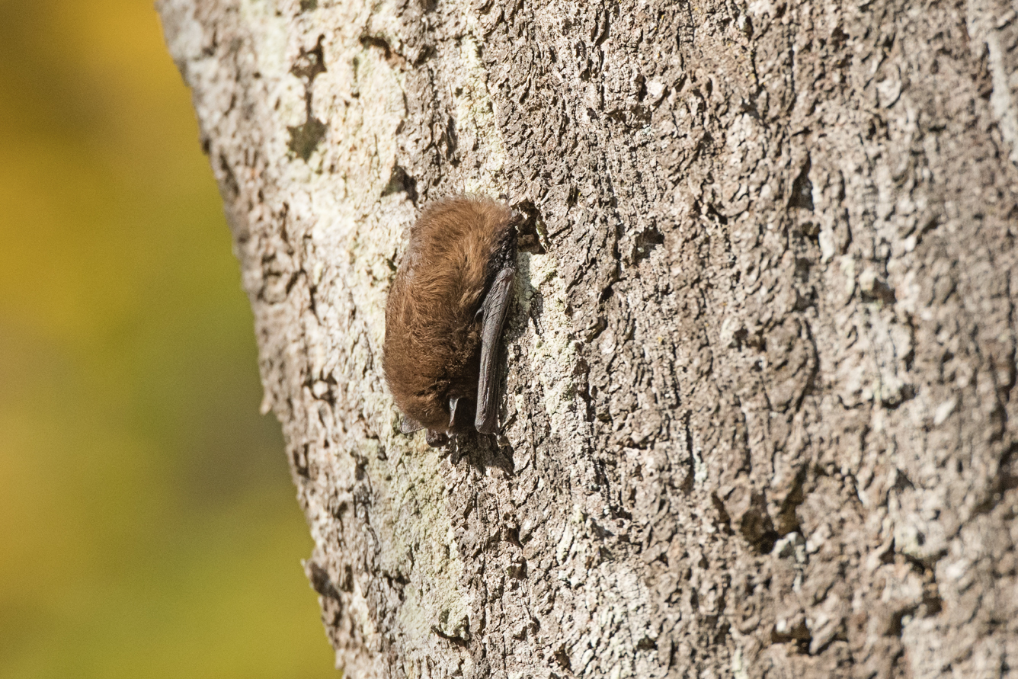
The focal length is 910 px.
- the bat distance to camera (meters): 0.167
- pixel (x=595, y=279) distance to camera (meters): 0.151
- pixel (x=872, y=394) distance to camera (meters): 0.128
- pixel (x=619, y=68) distance to camera (meters): 0.150
- pixel (x=340, y=382) distance to camera (meters): 0.187
- est. distance the bat at (x=450, y=318) to pixel (x=619, y=68) (meters): 0.053
- 3D dist pixel (x=595, y=279) to pixel (x=872, y=394) (meters): 0.047
